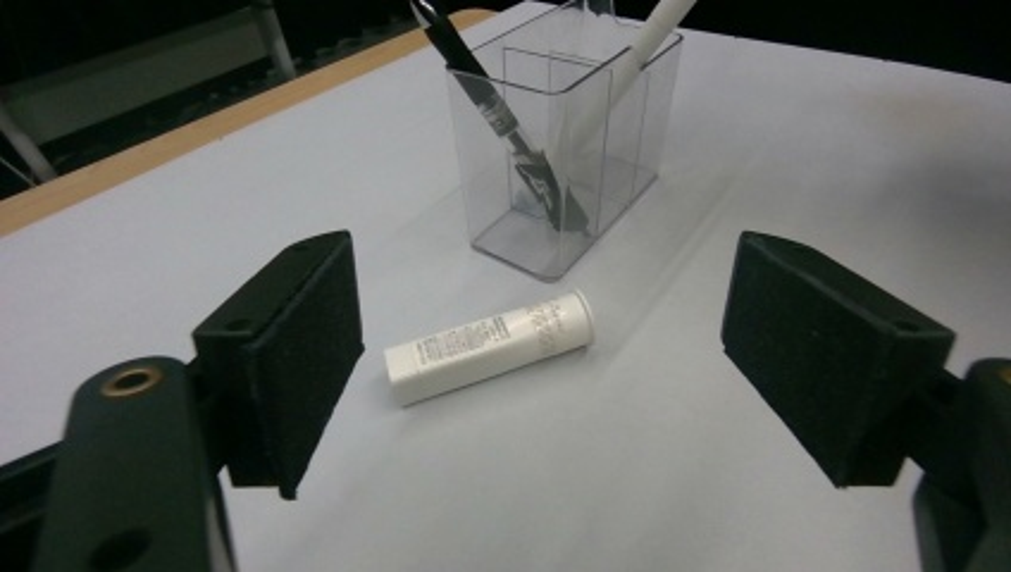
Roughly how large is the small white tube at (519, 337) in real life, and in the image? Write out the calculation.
Physical size ≈ 8.6 cm
Opposite edges: (392, 378), (590, 315)
Size in pixels = √((590 − 392)² + (378 − 315)²) = 208 px
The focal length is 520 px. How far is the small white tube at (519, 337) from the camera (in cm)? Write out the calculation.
Depth = focal length × physical size / size in pixels = 520 × 8.6 / 208 = 21.5 cm
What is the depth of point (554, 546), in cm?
17.6
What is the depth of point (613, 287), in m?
0.265
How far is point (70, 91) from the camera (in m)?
1.374
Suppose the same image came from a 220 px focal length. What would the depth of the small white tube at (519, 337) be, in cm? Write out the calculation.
Depth = focal length × physical size / size in pixels = 220 × 8.6 / 208 = 9.1 cm
